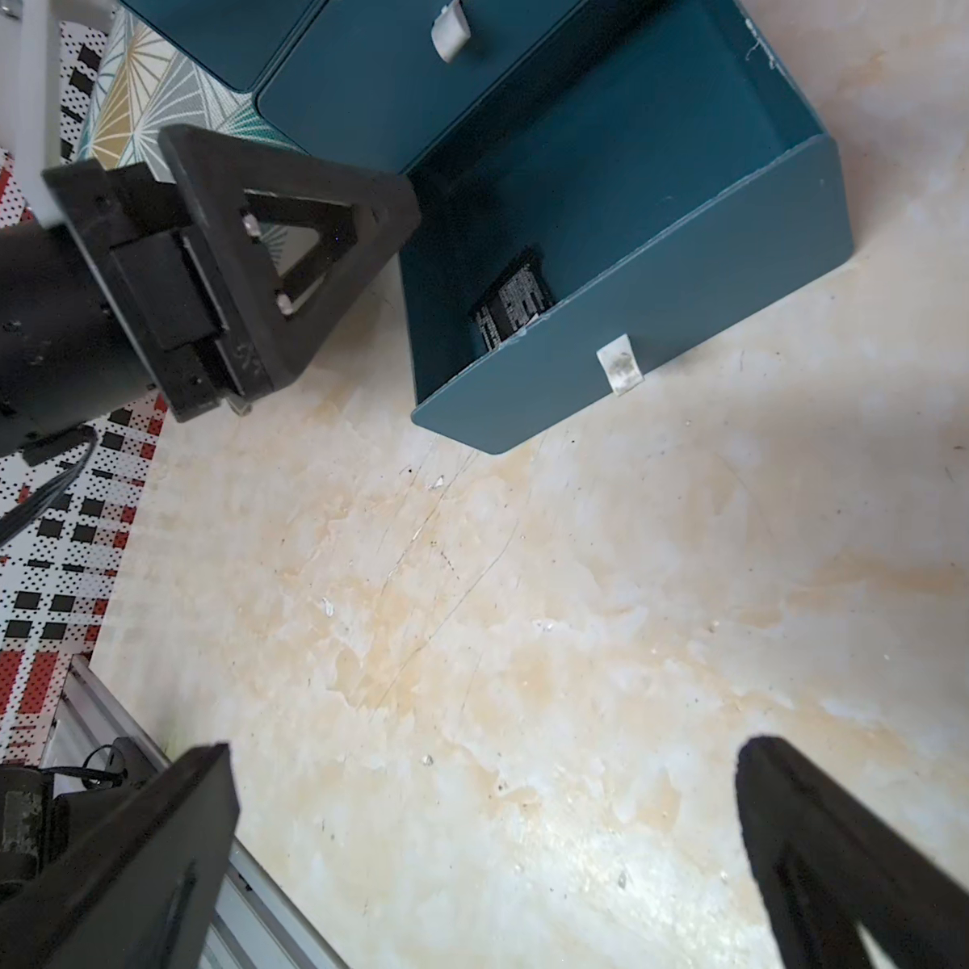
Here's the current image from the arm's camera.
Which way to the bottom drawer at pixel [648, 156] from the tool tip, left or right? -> right
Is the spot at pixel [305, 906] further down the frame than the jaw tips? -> yes
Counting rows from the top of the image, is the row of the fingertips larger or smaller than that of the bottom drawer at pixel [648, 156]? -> larger
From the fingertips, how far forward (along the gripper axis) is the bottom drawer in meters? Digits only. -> 0.262
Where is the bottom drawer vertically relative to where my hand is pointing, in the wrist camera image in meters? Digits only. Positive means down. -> -0.101
